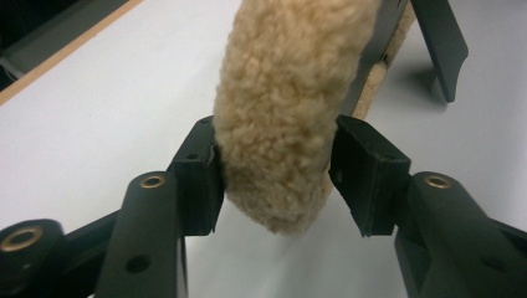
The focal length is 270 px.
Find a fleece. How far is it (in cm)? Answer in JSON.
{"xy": [298, 40], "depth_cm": 7.1}
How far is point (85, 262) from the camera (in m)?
0.062
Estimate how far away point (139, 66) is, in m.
0.296
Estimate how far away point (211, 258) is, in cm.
14.7
